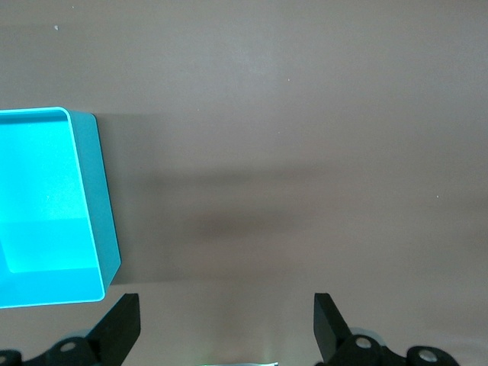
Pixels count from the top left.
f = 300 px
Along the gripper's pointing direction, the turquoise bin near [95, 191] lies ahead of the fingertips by 34 cm.
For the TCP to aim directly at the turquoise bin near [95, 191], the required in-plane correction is 25 cm to the left and 2 cm up.
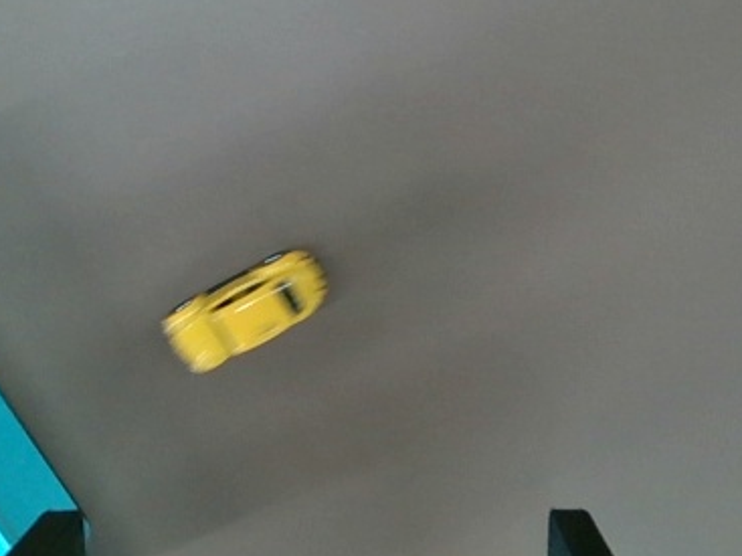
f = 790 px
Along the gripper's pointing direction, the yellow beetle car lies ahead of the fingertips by 33 cm.
